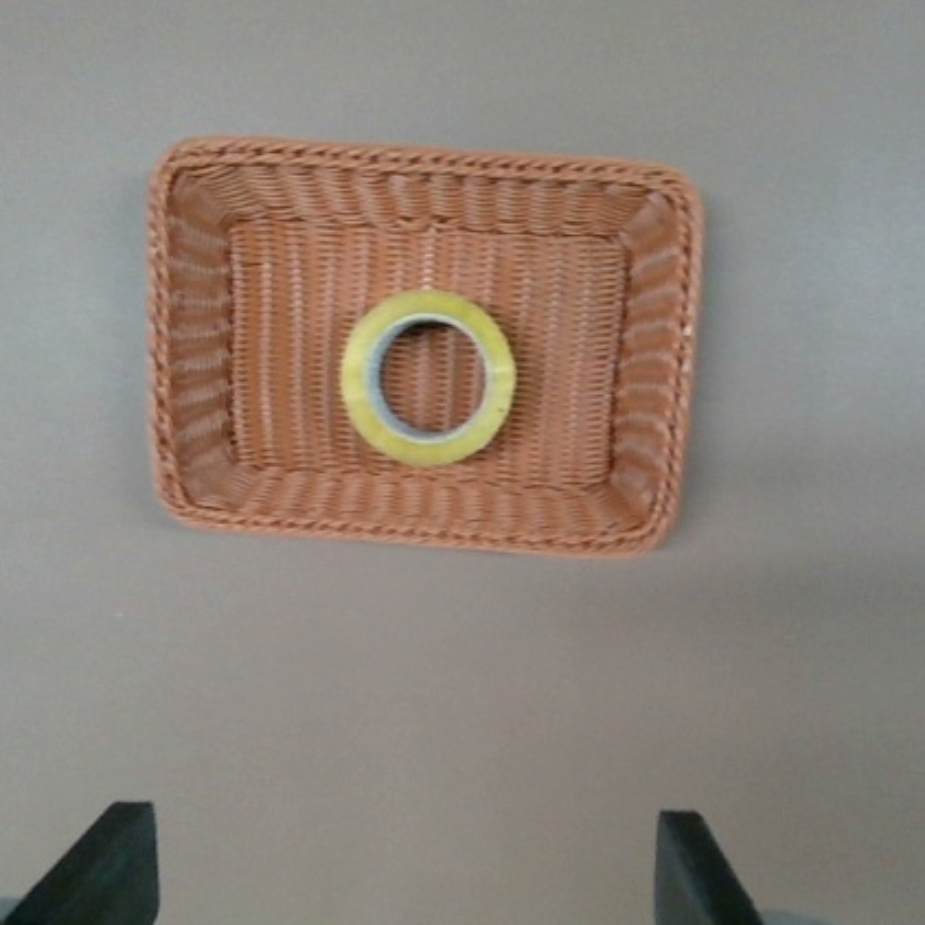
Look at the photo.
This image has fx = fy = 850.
How wide must the gripper open to fit around the tape at pixel (408, 307)?
I'd put it at 11.4 cm.
How wide must the gripper open to fit around the brown woven basket at pixel (277, 240)?
I'd put it at 24.5 cm.
What's the end-to-end length of the brown woven basket at pixel (277, 240)?
34.5 cm, roughly.
